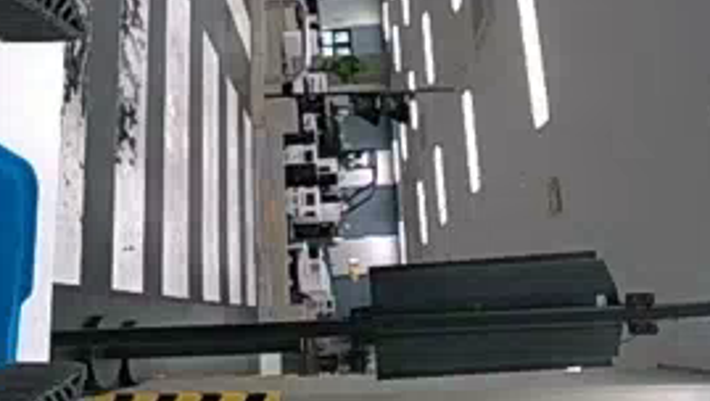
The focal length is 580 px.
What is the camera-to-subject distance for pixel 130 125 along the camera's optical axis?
289.0 cm

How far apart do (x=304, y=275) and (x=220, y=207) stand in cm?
417.2

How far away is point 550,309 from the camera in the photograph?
5.486 ft

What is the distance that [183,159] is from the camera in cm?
383.6

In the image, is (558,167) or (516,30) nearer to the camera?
(558,167)

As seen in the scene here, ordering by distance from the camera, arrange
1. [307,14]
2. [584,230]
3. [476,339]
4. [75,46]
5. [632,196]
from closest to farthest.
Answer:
[476,339] < [75,46] < [632,196] < [584,230] < [307,14]

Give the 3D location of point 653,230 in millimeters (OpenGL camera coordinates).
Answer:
(1560, -161, -3200)

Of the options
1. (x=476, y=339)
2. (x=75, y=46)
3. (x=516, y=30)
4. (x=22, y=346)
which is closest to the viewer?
(x=22, y=346)

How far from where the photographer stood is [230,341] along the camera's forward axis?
1.664 metres

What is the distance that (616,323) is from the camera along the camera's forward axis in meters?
1.681

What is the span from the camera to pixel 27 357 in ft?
1.921

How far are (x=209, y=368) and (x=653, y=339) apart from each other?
9.732 ft

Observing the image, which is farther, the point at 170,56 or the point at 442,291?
the point at 170,56

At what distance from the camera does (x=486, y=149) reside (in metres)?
6.575

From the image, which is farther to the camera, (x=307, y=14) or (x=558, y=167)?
(x=307, y=14)

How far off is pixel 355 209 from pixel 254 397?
6126 millimetres

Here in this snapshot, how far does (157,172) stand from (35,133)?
2.769 metres

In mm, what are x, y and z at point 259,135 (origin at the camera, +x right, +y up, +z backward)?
(-1229, 825, -7233)

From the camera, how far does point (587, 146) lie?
3.962 metres

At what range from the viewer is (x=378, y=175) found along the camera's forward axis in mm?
8365

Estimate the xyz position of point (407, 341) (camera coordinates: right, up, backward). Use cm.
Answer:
(14.9, -41.7, -171.9)

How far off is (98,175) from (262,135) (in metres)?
4.861

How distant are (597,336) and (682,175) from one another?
1.526 meters
